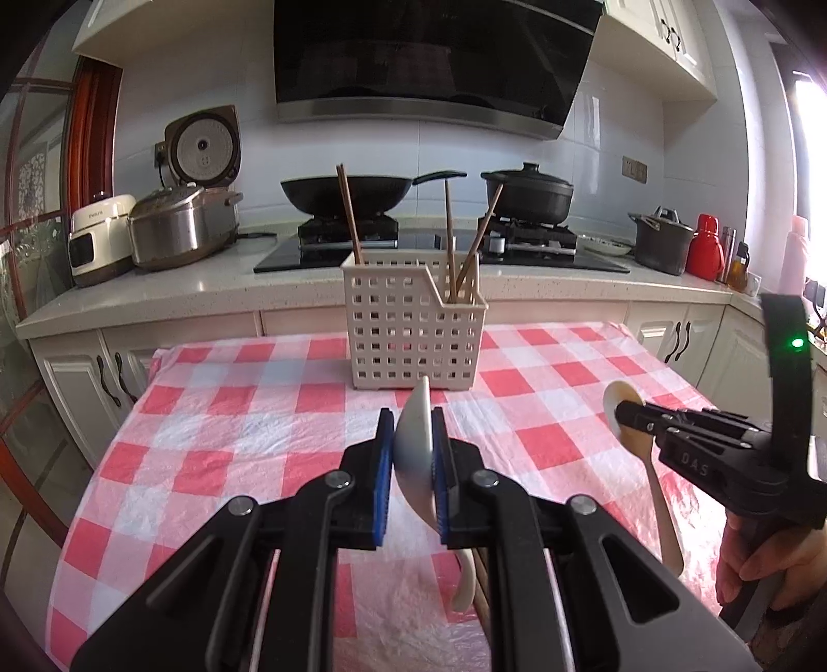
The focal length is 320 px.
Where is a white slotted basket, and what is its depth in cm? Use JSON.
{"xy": [406, 332], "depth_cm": 33.8}
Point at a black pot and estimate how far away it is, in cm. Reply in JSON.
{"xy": [538, 197], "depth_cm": 65.2}
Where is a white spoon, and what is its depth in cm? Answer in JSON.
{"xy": [636, 442], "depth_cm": 18.9}
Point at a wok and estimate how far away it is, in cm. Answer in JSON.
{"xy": [374, 194], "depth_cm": 59.9}
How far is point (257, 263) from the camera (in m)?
0.555
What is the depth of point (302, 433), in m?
0.297
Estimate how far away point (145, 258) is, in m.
0.531
